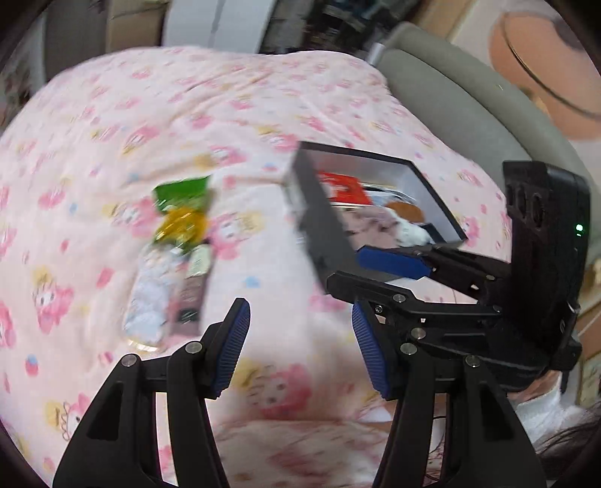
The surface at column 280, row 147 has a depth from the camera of 49 cm.
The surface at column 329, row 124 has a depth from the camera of 61 cm.
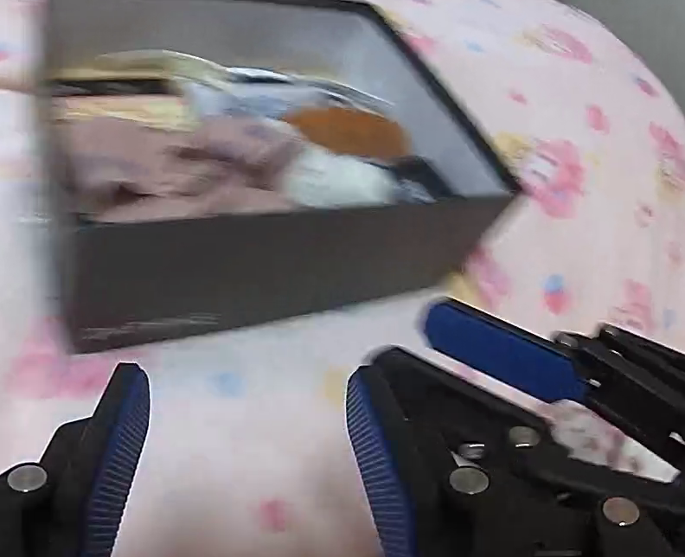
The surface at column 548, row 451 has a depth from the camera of 12 cm.
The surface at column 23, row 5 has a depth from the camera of 37 cm.
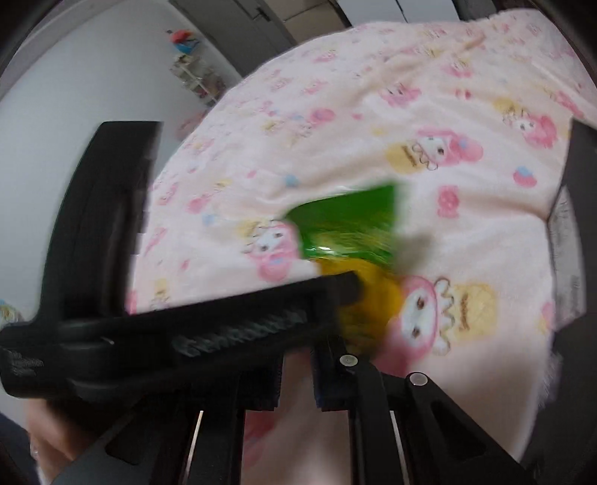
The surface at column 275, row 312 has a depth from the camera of 6 cm.
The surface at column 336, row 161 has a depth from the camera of 26 cm.
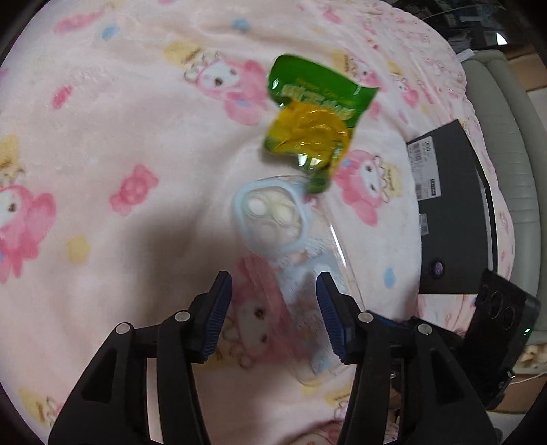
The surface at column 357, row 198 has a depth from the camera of 18 cm.
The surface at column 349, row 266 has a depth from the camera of 16 cm.
